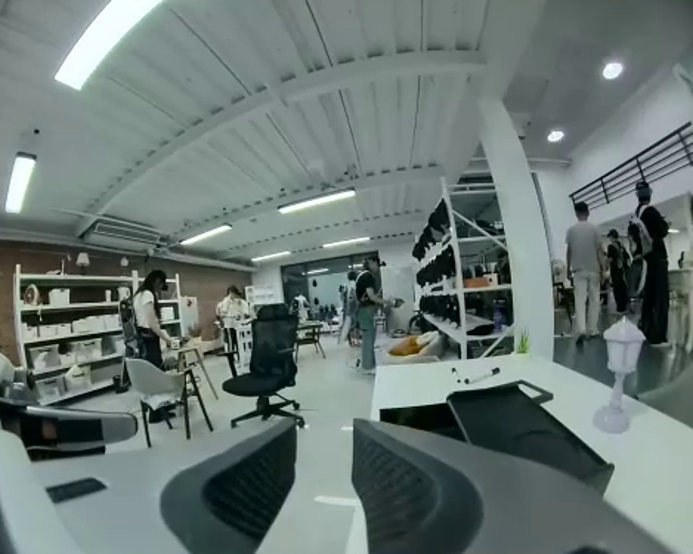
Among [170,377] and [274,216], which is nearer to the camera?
[170,377]

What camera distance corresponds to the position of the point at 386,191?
162.49 inches

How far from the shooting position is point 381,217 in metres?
5.151

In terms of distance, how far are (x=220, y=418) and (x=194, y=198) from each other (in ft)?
10.955

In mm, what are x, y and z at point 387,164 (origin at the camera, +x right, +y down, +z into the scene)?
(640, -1711, 3301)

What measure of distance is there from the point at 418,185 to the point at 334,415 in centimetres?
394.5

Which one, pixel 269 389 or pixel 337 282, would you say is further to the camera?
pixel 337 282

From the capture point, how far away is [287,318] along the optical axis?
214.9cm

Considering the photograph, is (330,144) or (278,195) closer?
(330,144)

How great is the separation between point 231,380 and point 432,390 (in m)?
1.726

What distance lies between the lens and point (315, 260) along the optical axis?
5.261m

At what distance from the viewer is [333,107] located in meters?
2.083

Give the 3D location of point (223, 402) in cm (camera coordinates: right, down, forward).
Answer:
(-144.3, 146.0, 213.0)

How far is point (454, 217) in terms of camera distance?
6.247ft

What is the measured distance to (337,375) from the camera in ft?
9.712

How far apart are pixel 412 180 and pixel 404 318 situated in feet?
11.337

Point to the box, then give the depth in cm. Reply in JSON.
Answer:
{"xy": [517, 430], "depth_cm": 22.3}

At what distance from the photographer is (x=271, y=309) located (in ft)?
7.248
